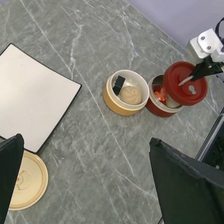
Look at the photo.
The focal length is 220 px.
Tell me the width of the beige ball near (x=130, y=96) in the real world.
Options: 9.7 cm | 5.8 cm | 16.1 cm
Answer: 5.8 cm
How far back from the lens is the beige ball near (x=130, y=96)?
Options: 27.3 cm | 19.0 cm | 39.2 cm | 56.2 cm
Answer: 56.2 cm
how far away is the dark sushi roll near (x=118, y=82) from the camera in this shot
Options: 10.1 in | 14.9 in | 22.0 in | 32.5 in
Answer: 22.0 in
